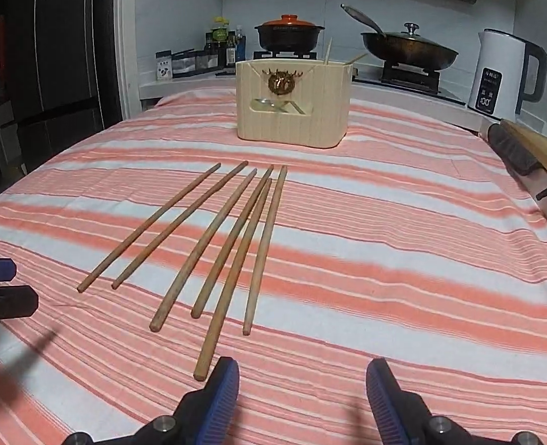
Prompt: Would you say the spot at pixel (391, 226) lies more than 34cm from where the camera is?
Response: no

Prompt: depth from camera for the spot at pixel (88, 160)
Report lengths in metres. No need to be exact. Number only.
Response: 0.46

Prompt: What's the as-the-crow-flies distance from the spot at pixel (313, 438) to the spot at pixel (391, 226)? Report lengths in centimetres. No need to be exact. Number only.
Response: 20

